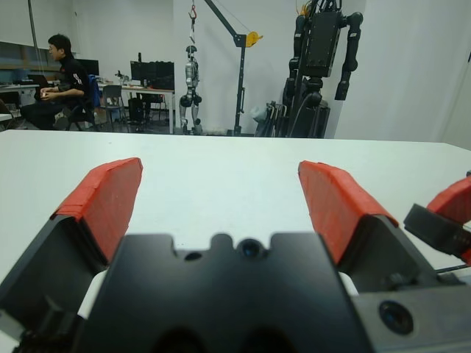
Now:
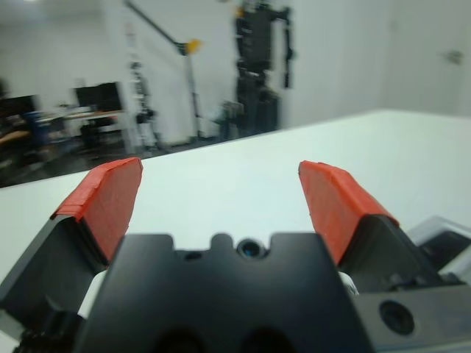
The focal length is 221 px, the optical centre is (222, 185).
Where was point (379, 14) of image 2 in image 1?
[455, 41]
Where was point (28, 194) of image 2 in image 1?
[64, 143]
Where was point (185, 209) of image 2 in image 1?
[196, 186]
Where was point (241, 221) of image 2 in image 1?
[246, 210]
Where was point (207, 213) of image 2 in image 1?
[216, 195]
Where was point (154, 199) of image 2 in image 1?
[172, 171]
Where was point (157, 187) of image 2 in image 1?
[177, 161]
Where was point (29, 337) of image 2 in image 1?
on the gripper
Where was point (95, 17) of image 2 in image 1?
out of view
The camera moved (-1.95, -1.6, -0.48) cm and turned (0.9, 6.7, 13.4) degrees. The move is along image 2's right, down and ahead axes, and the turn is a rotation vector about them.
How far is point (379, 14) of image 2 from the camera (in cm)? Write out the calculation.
Match in image 1: (455, 41)
Lens distortion: too large to triangulate
Depth: about 207.3 cm
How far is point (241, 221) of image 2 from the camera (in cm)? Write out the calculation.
Match in image 1: (246, 210)
Lens distortion: small
Without the rotation = (246, 210) rotated by (-0.9, -6.7, -13.4) degrees = (226, 210)
Shift in x = 226 - 241 = -15 px
Pixels from centre = 226 - 222 = 4 px
Depth = (focal length * move right - pixels from centre * move ahead) / shift = (221 * (-1.95) - 4 * (-0.48)) / (-15) = (-430.95 - (-1.92)) / (-15) = -429.03 / (-15) = 28.6 cm
